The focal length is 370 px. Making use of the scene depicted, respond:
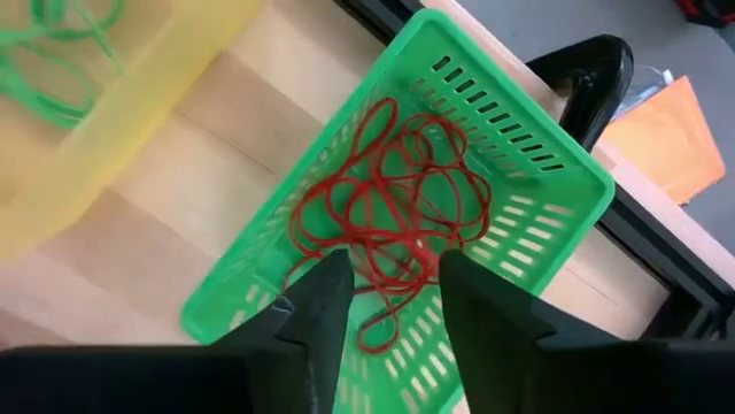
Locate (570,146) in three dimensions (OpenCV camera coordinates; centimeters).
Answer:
(8.4, -2.3, 15.2)

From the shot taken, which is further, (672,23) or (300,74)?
(672,23)

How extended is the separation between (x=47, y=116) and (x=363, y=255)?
0.521ft

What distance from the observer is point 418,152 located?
0.197 metres

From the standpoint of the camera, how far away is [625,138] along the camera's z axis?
995 millimetres

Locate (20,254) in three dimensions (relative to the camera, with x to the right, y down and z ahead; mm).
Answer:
(-162, 24, 174)

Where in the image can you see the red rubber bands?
(392,207)

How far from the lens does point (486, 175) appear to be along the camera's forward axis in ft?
0.666

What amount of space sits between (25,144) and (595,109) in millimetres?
269

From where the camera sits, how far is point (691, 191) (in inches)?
41.01

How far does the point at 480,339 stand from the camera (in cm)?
7.7

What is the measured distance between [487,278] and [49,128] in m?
0.200

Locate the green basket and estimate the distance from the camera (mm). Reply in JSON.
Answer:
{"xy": [517, 219], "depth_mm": 192}

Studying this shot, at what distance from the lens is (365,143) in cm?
19.2

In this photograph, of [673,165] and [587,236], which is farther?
[673,165]

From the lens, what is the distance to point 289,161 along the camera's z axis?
19.0cm

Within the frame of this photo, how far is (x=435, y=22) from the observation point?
13.8 cm

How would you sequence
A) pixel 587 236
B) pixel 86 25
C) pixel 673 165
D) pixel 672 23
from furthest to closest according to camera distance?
pixel 672 23
pixel 673 165
pixel 587 236
pixel 86 25

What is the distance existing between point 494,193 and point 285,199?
11.9 cm
